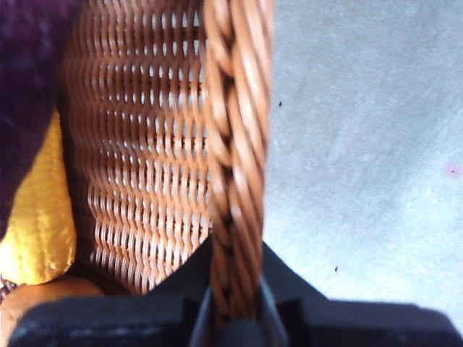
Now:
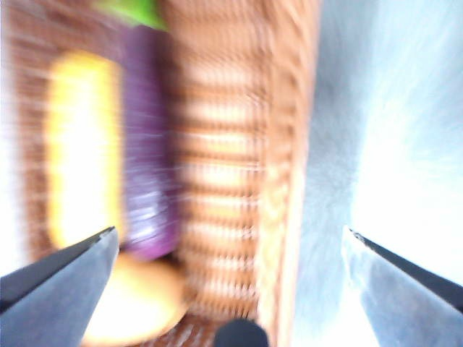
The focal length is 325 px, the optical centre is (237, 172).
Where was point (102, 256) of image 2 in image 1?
moved
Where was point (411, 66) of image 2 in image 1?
out of view
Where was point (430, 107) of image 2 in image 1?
out of view
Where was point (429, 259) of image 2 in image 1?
out of view
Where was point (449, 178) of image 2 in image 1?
out of view
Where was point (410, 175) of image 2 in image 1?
out of view
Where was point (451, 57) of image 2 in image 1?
out of view
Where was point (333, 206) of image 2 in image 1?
out of view
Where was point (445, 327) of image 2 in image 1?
on the gripper
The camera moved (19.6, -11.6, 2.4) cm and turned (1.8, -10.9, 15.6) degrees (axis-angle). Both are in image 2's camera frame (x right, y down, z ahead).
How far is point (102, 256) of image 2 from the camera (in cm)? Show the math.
Match in image 1: it moved, so can't triangulate
Depth: about 8.8 cm
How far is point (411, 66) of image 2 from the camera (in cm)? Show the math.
Match in image 1: out of view, so can't triangulate
Depth: about 16.7 cm
